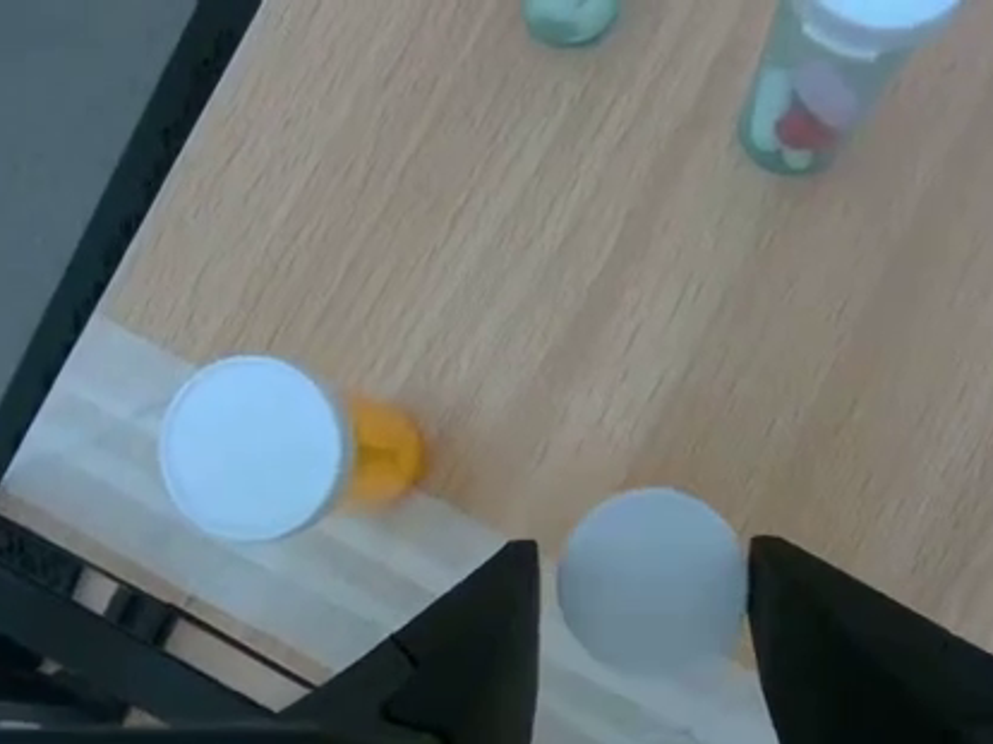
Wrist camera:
Input: Does the white-capped bottle at column 651, row 577 stretch wider than 0.049 m?
Output: No.
Input: Measure how far the orange bottle at column 277, row 450 and the white-capped bottle at column 651, row 577 are from each other. Roughly is fine.
Output: 0.05 m.
